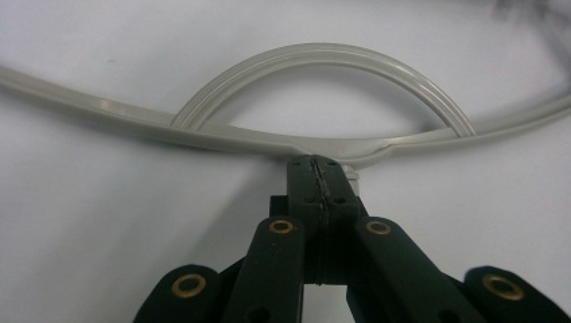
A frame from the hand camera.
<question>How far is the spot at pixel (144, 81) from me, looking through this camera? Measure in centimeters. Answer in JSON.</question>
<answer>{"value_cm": 12.1}</answer>
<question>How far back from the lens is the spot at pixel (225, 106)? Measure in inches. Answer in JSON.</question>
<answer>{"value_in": 4.8}</answer>
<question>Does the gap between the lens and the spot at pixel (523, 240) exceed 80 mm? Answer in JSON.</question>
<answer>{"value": true}</answer>
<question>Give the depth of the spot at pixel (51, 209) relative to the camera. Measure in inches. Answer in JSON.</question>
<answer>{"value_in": 4.1}</answer>
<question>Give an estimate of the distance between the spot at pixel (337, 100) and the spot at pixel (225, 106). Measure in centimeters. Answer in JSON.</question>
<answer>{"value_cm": 5.0}</answer>
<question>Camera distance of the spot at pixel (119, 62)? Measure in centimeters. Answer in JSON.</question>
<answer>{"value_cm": 12.2}</answer>
